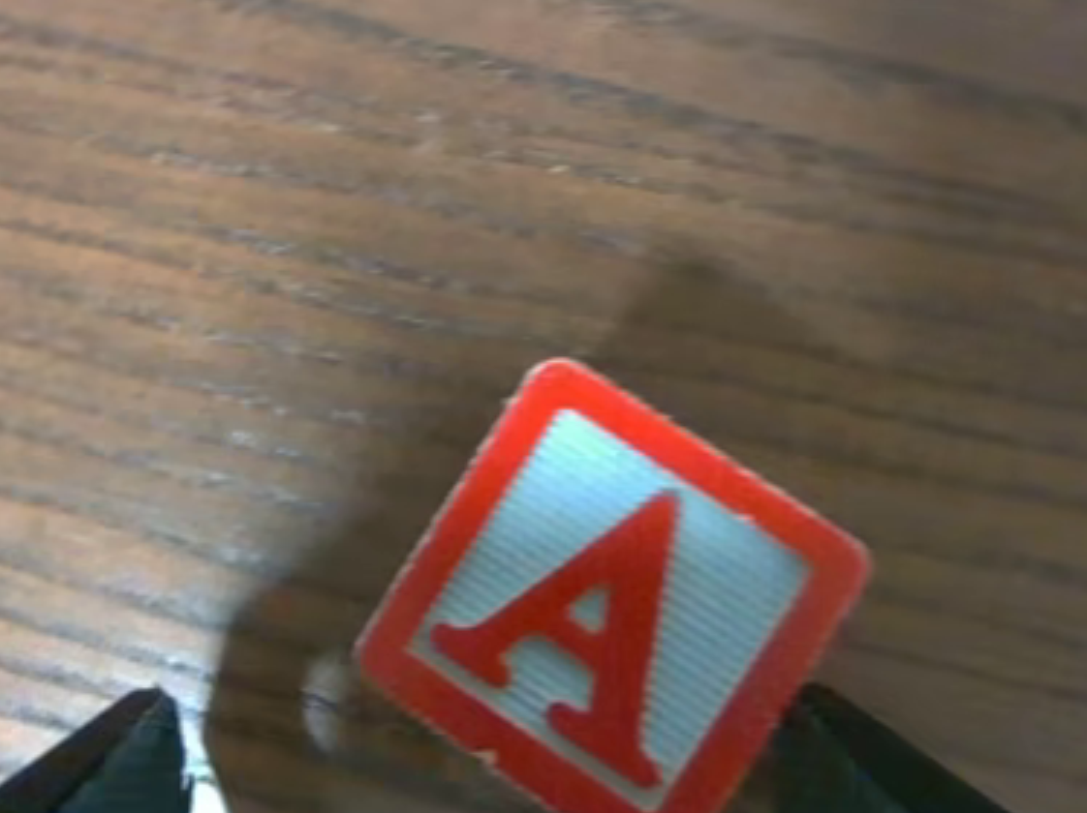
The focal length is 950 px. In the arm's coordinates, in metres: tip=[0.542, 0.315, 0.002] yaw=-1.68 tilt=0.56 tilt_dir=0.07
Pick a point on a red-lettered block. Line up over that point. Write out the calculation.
Red-lettered block: at (623, 596)
Where the gripper would land: (474, 746)
Offset right in the image ≈ 0.014 m
Offset up in the image ≈ 0.018 m
Image right, in the arm's axes = (cos(yaw), sin(yaw)) = (cos(-1.68), sin(-1.68)) = (-0.109, -0.994)
Image up, in the arm's axes = (-sin(yaw), cos(yaw)) = (0.994, -0.109)
Move = offset right * image right + offset up * image up = 0.014 * (-0.109, -0.994) + 0.018 * (0.994, -0.109) = (0.016, -0.016) m
Target = tip + move = (0.542, 0.315) + (0.016, -0.016) = (0.558, 0.299) m
Distance to move = sqrt(0.016^2 + (-0.016)^2) = 0.023 m
Already lined up (within 0.02 m)? 0.023 >= 0.02, so no
